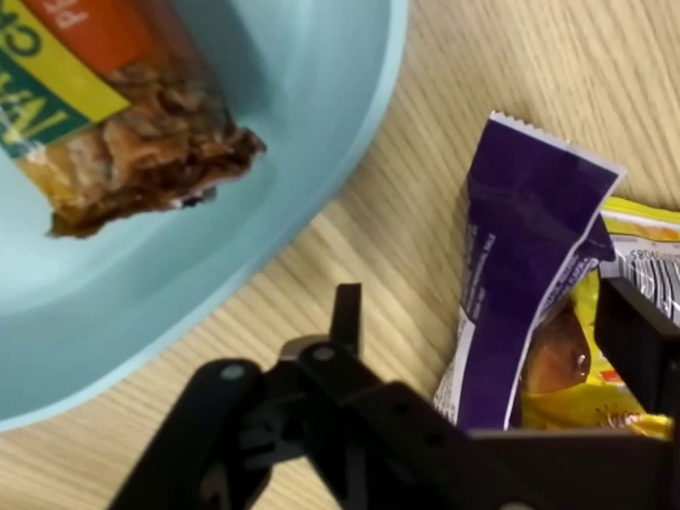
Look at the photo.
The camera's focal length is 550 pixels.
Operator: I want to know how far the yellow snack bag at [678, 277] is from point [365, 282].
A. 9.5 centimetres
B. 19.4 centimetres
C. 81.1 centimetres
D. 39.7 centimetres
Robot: A
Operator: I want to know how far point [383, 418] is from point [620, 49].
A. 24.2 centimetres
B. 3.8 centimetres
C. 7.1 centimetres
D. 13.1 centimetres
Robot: D
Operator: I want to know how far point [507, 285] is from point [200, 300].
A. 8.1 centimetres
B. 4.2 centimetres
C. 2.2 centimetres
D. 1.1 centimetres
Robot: A
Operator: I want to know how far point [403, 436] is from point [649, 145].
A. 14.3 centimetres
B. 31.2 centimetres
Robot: A
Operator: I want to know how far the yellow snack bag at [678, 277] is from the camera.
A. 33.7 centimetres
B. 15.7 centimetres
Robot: B
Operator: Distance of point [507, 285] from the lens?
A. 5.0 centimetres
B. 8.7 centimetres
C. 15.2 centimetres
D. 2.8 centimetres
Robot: C
